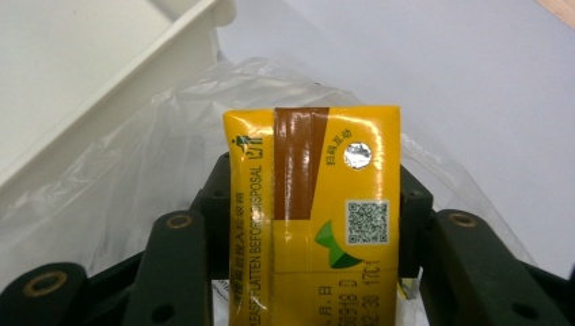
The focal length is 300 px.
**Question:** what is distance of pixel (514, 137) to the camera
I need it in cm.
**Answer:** 21.0 centimetres

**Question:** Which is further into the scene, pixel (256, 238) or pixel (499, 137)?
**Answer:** Pixel (499, 137)

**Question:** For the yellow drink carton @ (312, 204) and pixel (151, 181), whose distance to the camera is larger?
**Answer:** Pixel (151, 181)

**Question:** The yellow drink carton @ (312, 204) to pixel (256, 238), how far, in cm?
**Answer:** 1.7 centimetres

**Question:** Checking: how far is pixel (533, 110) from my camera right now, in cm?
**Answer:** 21.3 centimetres

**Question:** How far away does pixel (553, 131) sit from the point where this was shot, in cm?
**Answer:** 21.0 centimetres

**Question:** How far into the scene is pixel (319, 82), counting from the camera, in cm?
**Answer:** 22.0 centimetres

